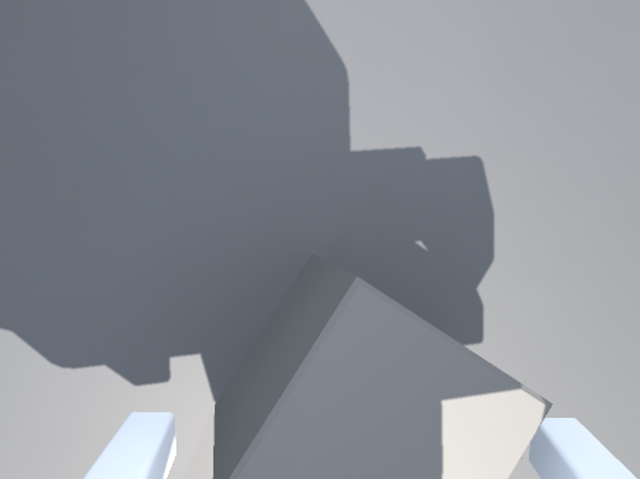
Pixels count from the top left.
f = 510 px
Q1. Give the horizontal offset in the image from the fingertips to the spot at (239, 383). Give it in meters.
A1. left: 0.024

Q2. Could you work out how far sideways the hand must move to line up with the spot at (27, 262), in meters?
A2. left: 0.072

Q3. alignment move for the block, in meters?
A3. right: 0.001 / up: 0.018

Q4. In the approach direction, what's the distance between the fingertips and the spot at (239, 383), in meters? Digits only.
A4. 0.012

